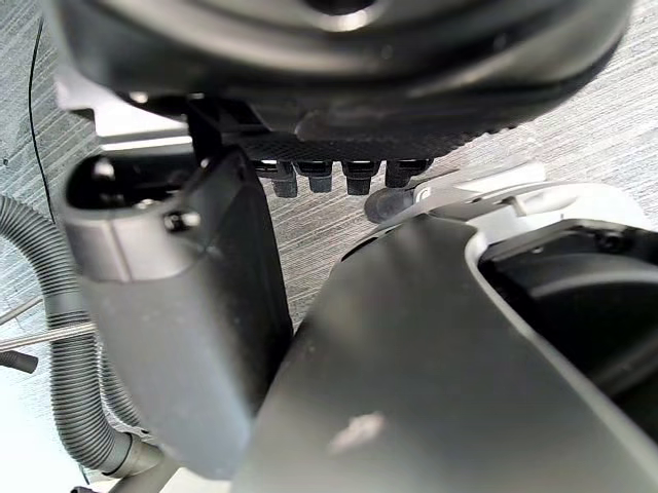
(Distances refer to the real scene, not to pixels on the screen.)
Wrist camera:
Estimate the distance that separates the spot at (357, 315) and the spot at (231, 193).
1.6 inches
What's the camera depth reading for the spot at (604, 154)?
21.1 inches
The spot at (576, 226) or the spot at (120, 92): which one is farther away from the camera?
the spot at (576, 226)
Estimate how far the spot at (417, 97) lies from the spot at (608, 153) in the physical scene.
26.9 inches
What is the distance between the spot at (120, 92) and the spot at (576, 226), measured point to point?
4.7 inches
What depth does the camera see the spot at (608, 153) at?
21.1 inches
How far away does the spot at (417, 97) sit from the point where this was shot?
2.0 inches
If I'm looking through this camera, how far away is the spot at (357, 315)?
3.0 inches
